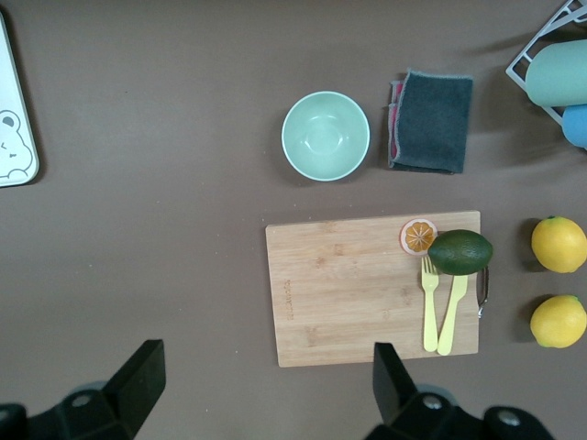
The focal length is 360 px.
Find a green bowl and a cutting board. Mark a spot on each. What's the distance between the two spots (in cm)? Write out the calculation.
Green bowl: pixel (325, 133), depth ≈ 52.3 cm
Cutting board: pixel (347, 293), depth ≈ 56.3 cm
Difference across the image ≈ 24.8 cm
Depth difference = 56.3 − 52.3 = 4.0 cm
Straight-line distance = √(difference across the image² + depth difference²) = √(24.8² + 4.0²) = 25.1 cm
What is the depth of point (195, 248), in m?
0.57
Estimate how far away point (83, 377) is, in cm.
60.7
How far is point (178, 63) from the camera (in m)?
0.52
